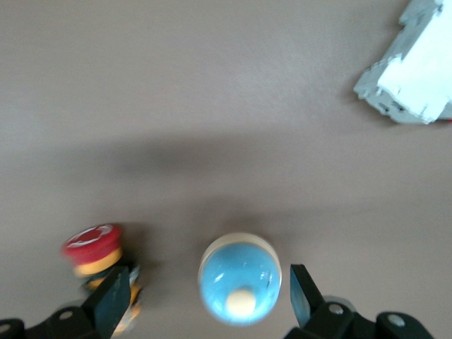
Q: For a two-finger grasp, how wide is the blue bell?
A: 6.1 centimeters
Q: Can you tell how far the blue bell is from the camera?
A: 18.4 centimeters
